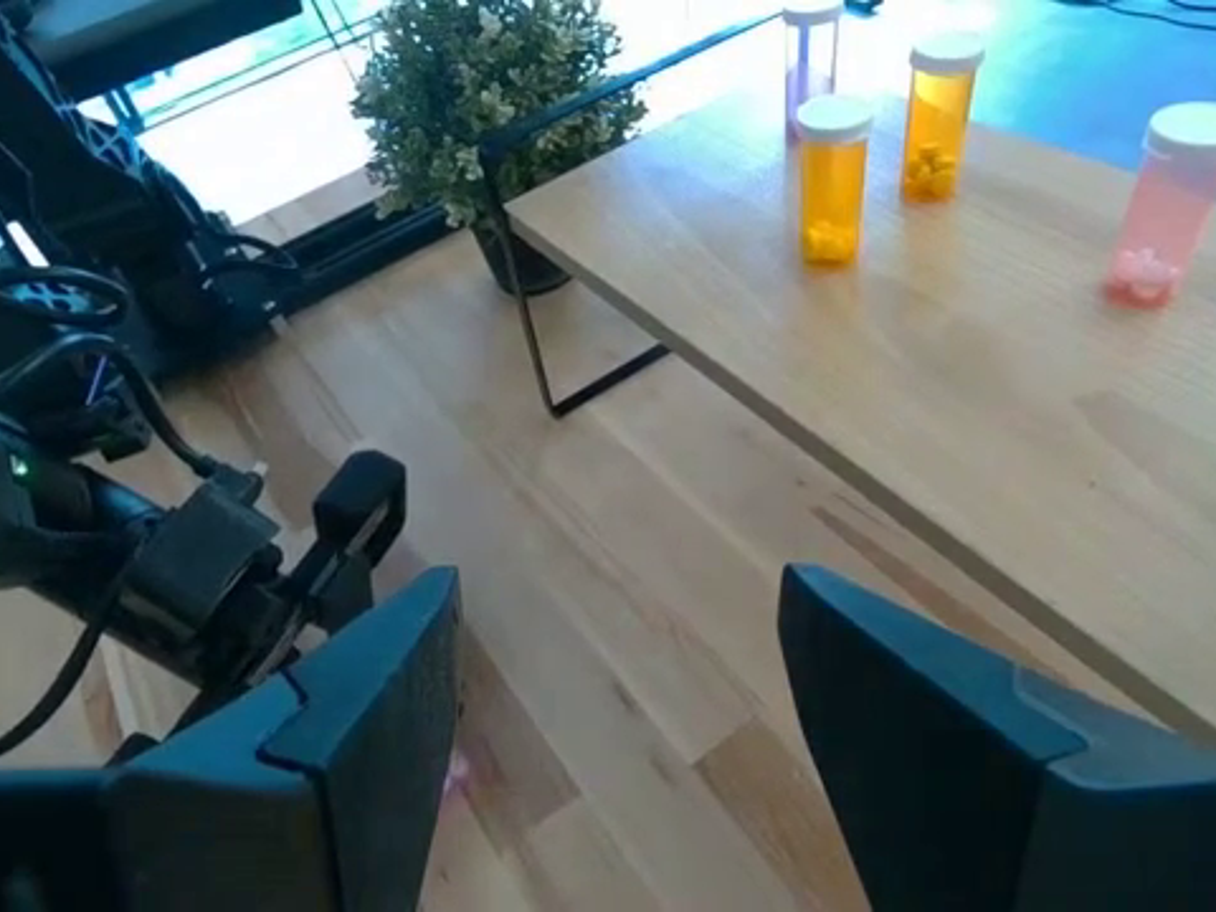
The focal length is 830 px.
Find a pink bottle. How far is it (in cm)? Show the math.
Position in the image: (1202, 130)
Edge pixels: (1136, 184), (1207, 219)
Size in pixels = √((1207 − 1136)² + (219 − 184)²) = 79 px
True size ≈ 2.4 cm
Depth = focal length × true size ÷ size in pixels = 830 × 2.4 ÷ 79 = 25.2 cm
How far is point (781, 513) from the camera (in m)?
0.44
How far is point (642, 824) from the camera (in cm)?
34.2
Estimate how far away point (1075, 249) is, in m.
0.31
